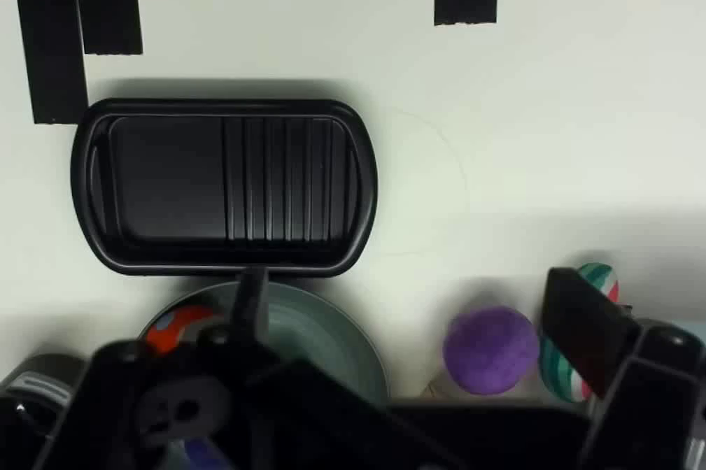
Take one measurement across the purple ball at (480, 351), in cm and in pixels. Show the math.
Real size ≈ 7.9 cm
Edge pixels: (442, 355), (537, 346)
Apparent size = √((537 - 442)² + (355 - 346)²) = 95 px
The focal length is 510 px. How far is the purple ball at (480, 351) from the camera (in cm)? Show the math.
Distance = focal length · real size / apparent size = 510 · 7.9 / 95 = 42.4 cm
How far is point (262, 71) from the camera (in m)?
0.43
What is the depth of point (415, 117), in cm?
44.0
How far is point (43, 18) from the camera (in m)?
0.43
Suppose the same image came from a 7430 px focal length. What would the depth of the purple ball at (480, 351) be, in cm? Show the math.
Distance = focal length · real size / apparent size = 7430 · 7.9 / 95 = 617.9 cm
